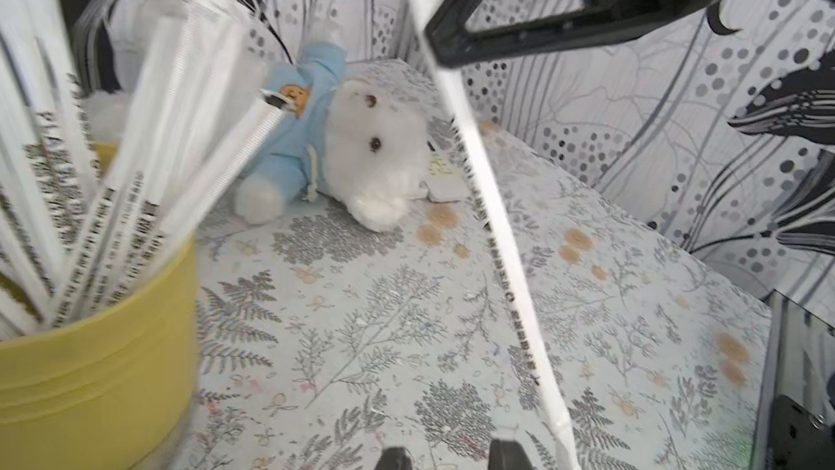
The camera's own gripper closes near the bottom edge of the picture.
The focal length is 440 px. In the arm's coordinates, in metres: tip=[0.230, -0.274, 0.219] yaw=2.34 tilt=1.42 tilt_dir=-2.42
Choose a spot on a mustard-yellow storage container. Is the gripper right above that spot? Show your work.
Mustard-yellow storage container: pixel (29, 417)
Where the gripper would land: below the image
Gap right in the image ≈ -0.127 m
Gap up in the image ≈ 0.042 m
Image right, in the arm's axes = (cos(yaw), sin(yaw)) = (cos(2.34), sin(2.34)) = (-0.696, 0.718)
Image up, in the arm's axes = (-sin(yaw), cos(yaw)) = (-0.718, -0.696)
Move = gap right * image right + gap up * image up = -0.127 * (-0.696, 0.718) + 0.042 * (-0.718, -0.696) = (0.058, -0.120) m
Goal = tip + move = (0.230, -0.274) + (0.058, -0.120) = (0.288, -0.394) m
Distance to move = sqrt(0.058^2 + (-0.120)^2) = 0.133 m
Lined up (within 0.02 m)? 0.133 >= 0.02, so no
